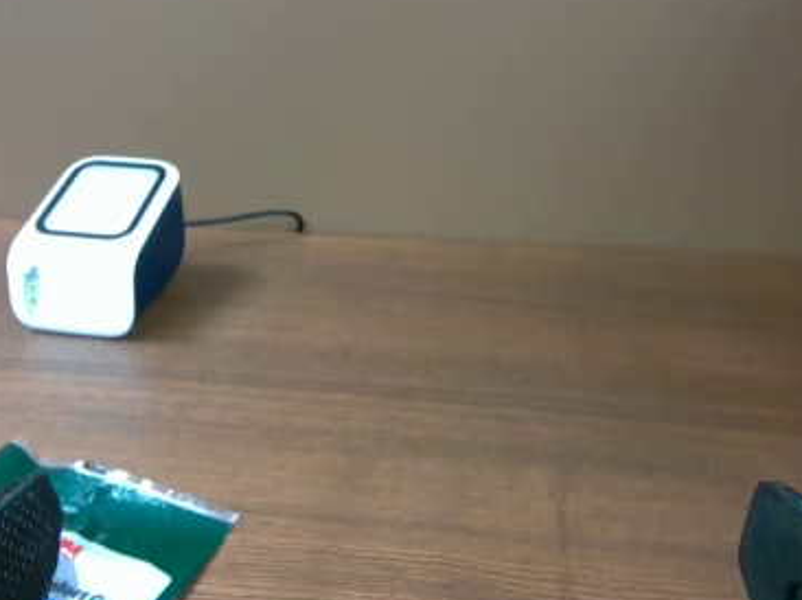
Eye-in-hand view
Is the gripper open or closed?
The gripper is open, with its fingers far apart.
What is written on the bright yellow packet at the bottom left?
The packet is green and white, not yellow.
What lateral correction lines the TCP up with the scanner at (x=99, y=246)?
My estimate is 19.8 centimetres to the left.
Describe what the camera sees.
A brown wood-grain surface sits against a plain beige-grey wall. A white and dark boxy device with a black cable stands at the left, and part of a shiny green packet lies at the lower left. Dark gripper fingers show at the two bottom corners.
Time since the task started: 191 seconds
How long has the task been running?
191 seconds
